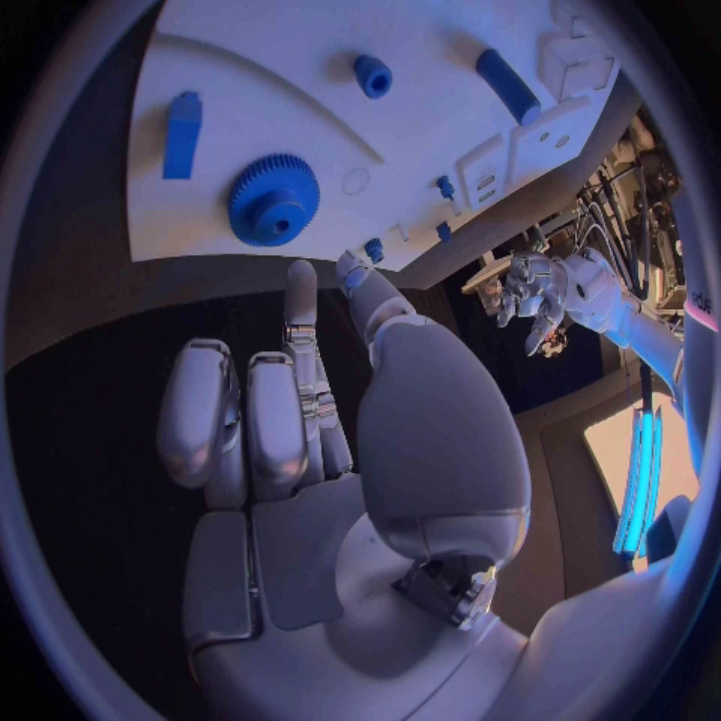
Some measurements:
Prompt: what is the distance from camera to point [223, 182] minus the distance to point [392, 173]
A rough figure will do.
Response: -0.06 m.

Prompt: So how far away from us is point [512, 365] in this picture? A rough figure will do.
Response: 2.38 m.

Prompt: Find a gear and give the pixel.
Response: [272, 200]

